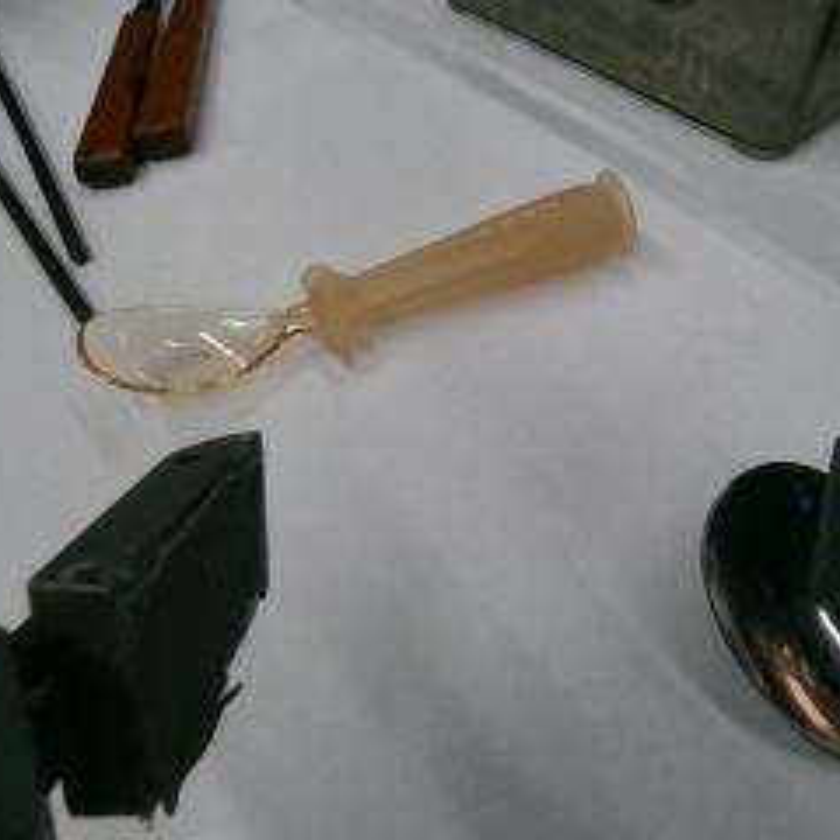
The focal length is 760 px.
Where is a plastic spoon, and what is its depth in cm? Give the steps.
Location: (152, 348)
Edge pixels: (92, 373), (634, 221)
Size in pixels = √((634 − 92)² + (373 − 221)²) = 563 px
Physical size ≈ 12.8 cm
Depth = focal length × physical size ÷ size in pixels = 760 × 12.8 ÷ 563 = 17.3 cm
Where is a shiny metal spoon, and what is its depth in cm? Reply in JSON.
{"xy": [817, 684], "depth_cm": 10.9}
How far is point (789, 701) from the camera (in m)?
0.111
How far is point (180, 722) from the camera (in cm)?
6.9
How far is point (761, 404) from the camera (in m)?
0.159
